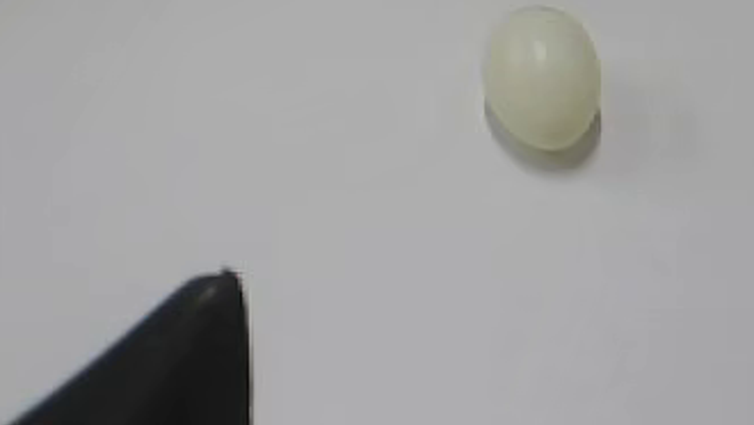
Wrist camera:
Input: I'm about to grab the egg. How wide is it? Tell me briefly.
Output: Probably around 4.6 cm.
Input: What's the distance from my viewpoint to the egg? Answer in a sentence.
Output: It's roughly 43.0 cm from the lens.
